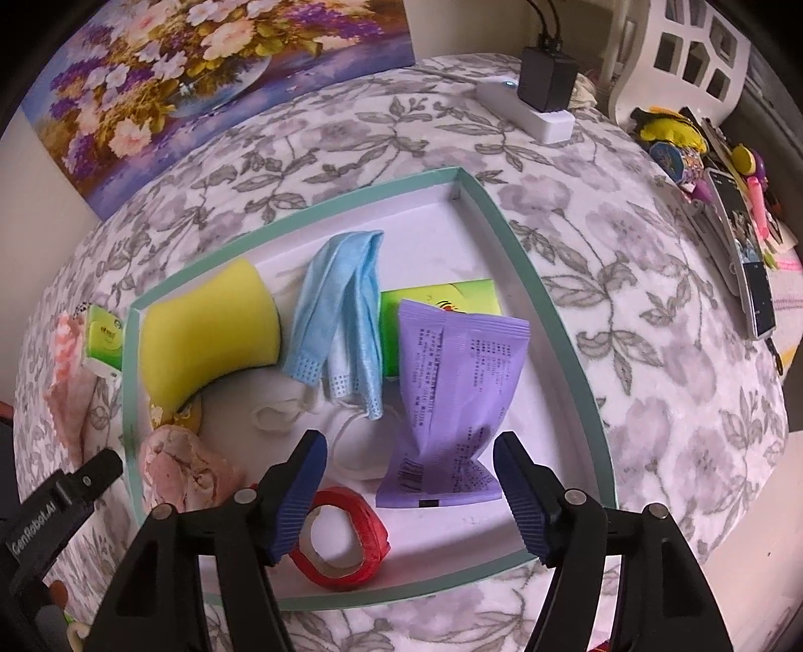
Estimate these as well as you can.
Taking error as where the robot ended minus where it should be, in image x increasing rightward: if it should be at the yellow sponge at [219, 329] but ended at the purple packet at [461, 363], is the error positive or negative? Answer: positive
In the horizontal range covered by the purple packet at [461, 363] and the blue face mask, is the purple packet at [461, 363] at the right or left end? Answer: right
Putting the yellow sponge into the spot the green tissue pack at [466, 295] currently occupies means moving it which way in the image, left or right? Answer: right
